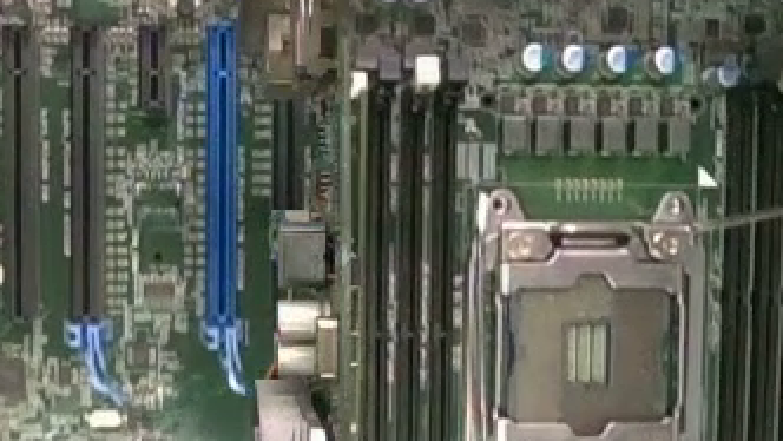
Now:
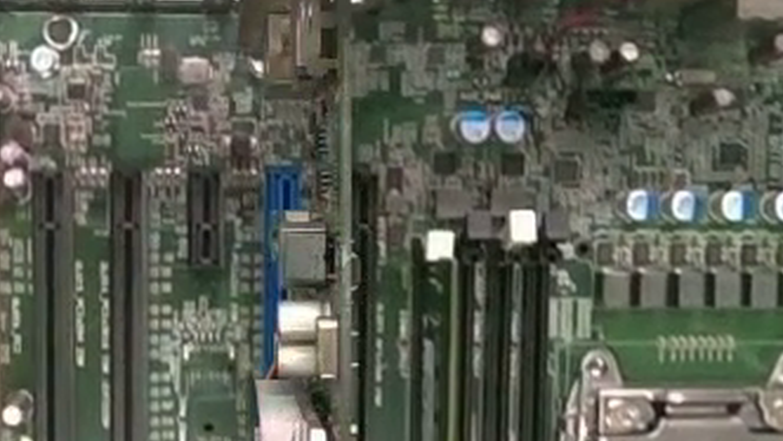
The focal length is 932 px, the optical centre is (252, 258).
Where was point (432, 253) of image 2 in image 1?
[348, 95]
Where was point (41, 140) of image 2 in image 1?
[11, 2]
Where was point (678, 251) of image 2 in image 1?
[572, 103]
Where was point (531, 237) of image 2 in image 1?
[436, 78]
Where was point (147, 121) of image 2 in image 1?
out of view
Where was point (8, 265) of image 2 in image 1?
out of view
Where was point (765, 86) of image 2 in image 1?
out of view
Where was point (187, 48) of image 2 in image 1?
out of view
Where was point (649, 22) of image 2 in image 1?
out of view
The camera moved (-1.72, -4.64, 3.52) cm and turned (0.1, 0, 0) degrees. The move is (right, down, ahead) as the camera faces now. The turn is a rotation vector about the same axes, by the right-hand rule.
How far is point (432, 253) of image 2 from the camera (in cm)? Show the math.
Match in image 1: (348, 95)
Lens distortion: small
With the camera's turn undone = (348, 95) rotated by (-0.1, 0, 0) degrees = (348, 97)
Parallax in y = 97 - 253 = -156 px
Pixels from centre = 97 - 258 = -161 px
Depth = (focal length * move down - pixels from centre * move ahead) / parallax = (932 * (-4.64) - (-161) * 3.52) / (-156) = (-4324.48 - (-566.72)) / (-156) = -3757.76 / (-156) = 24.1 cm
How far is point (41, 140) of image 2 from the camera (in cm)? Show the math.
Match in image 1: (11, 2)
Lens distortion: small
With the camera's turn undone = (11, 2) rotated by (-0.1, 0, 0) degrees = (11, 4)
Parallax in y = 4 - 140 = -136 px
Pixels from centre = 4 - 258 = -254 px
Depth = (focal length * move down - pixels from centre * move ahead) / parallax = (932 * (-4.64) - (-254) * 3.52) / (-136) = (-4324.48 - (-894.08)) / (-136) = -3430.4 / (-136) = 25.2 cm
